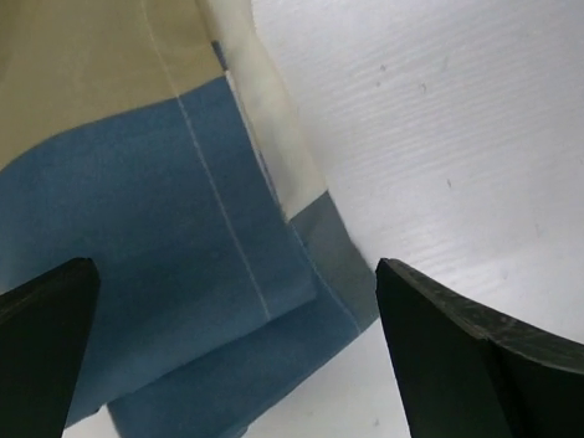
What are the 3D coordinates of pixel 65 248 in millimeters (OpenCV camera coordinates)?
(-75, 10, 156)

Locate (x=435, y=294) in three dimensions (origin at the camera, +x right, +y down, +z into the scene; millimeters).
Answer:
(32, 17, 112)

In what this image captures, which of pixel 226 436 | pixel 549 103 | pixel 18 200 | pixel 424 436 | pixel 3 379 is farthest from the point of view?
pixel 549 103

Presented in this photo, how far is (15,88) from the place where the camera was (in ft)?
0.529

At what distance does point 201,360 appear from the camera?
177 mm

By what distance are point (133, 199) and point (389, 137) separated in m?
0.109

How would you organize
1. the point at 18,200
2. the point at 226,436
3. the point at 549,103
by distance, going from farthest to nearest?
the point at 549,103
the point at 226,436
the point at 18,200

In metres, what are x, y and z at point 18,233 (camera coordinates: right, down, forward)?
(-0.092, 0.005, 0.156)

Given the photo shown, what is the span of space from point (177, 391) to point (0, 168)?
3.94 inches

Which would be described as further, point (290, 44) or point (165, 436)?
point (290, 44)

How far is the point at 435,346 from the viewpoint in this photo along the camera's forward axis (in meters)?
0.105

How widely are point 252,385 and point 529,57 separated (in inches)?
6.67

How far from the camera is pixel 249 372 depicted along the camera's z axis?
186 mm

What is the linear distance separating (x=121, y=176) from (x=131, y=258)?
0.028 metres

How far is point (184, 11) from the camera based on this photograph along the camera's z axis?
177 mm

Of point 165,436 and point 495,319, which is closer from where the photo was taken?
point 495,319

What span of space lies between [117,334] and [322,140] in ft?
0.369

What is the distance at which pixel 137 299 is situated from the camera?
0.534 feet

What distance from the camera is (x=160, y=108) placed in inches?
6.68

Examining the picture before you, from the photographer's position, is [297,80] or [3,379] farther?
[297,80]

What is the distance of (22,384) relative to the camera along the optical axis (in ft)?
0.318

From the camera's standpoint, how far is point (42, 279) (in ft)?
0.383

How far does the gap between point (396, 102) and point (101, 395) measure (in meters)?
0.159
